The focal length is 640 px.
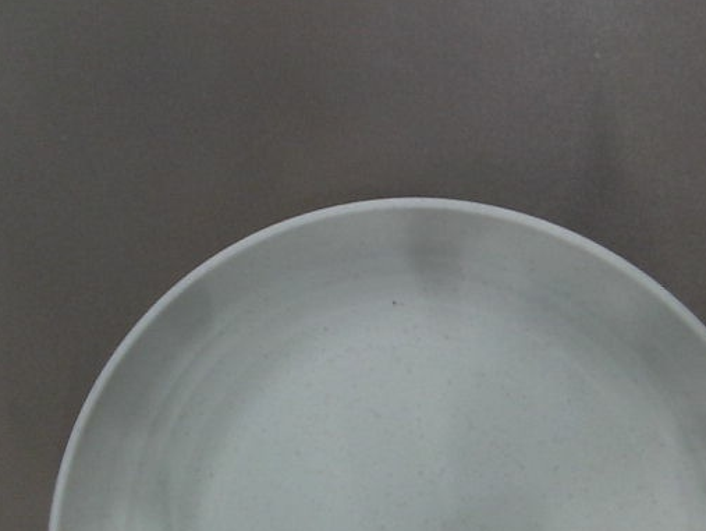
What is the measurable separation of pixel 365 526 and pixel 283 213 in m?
0.101

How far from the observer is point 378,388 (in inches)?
7.65

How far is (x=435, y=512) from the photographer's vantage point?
0.614ft

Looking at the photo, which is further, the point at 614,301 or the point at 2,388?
the point at 2,388

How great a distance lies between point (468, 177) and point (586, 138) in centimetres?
3.8

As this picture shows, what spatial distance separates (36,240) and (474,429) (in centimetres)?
16.0

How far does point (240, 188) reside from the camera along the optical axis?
0.216 metres

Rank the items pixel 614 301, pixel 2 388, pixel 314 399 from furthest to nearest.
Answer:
pixel 2 388
pixel 314 399
pixel 614 301

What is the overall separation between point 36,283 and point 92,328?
0.026 meters

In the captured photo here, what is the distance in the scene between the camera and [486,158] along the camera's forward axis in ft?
0.674

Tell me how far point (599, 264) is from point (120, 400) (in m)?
0.138

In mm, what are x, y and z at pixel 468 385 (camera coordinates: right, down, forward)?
(34, 36, 191)

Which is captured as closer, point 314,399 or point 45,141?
point 314,399

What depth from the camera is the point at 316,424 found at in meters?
0.195

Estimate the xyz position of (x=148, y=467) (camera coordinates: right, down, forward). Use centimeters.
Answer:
(-6.1, 6.0, 18.9)

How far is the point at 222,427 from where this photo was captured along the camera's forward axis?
195 millimetres

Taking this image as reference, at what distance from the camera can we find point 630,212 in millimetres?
197

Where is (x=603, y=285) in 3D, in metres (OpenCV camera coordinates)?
(0.067, 0.005, 0.173)

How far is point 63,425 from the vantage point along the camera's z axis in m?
0.213

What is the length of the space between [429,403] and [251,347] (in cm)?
5.7

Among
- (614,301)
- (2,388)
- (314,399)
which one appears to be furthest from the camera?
(2,388)

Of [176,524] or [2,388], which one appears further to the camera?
[2,388]

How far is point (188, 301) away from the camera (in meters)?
0.184
